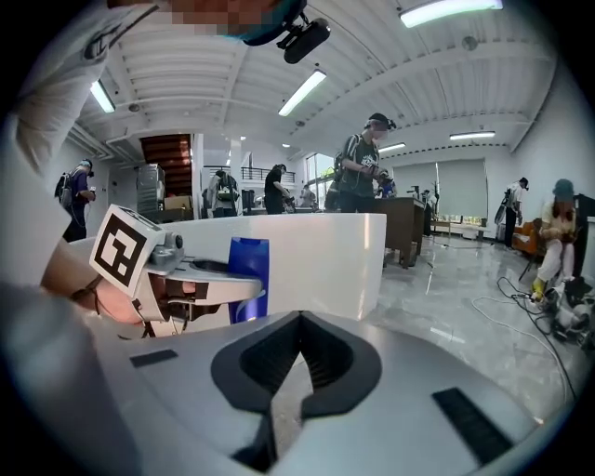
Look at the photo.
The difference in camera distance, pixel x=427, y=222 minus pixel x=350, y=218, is 2.8 m.
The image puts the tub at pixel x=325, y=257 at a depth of 0.5 m.
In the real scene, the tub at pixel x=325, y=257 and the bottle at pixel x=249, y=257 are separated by 0.3 m, point to point.
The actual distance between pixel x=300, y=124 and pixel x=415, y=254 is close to 3.2 m.
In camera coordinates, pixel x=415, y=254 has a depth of 1.4 m.
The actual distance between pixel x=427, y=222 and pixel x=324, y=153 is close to 3.9 m.
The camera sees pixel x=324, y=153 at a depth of 4.3 m.
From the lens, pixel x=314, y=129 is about 3.1 m away.
